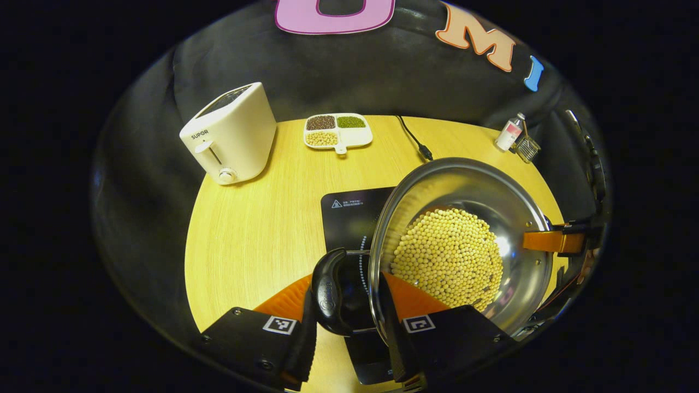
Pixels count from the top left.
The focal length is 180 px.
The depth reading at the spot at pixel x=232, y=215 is 25 cm.
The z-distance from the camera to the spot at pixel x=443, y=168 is 16 cm.
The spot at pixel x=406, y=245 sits 18 cm from the camera.
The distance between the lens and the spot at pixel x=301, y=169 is 31 cm.
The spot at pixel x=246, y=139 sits 22 cm from the camera.
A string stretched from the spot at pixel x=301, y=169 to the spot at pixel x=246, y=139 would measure 12 cm.
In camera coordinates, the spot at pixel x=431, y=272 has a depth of 16 cm.
